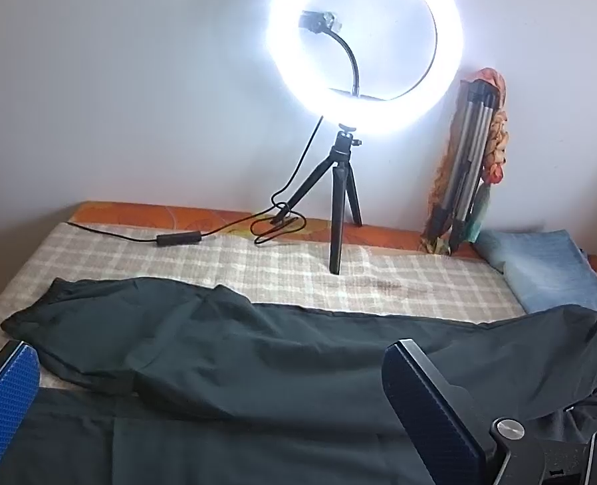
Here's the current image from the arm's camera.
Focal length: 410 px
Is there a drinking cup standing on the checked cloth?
No
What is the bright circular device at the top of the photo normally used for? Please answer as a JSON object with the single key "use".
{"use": "providing even lighting for photography or video"}
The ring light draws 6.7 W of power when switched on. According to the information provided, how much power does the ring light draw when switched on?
6.7 W
How far is the spot at (185, 396) from me, looking through this camera? Give it in cm. Round it.
About 33cm.
Work out whether the spot at (413, 421) or the small tripod near (338, 187) is the more distant one.
The small tripod near (338, 187).
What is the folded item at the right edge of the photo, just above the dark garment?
Folded blue denim
